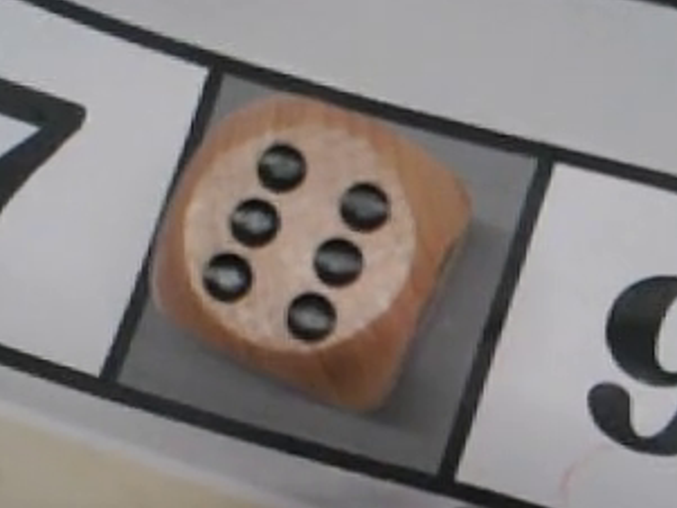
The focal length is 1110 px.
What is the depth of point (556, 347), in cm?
14.2
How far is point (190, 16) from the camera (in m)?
0.150
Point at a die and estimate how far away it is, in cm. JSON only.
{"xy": [313, 225], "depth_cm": 11.6}
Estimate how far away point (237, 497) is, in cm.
14.3
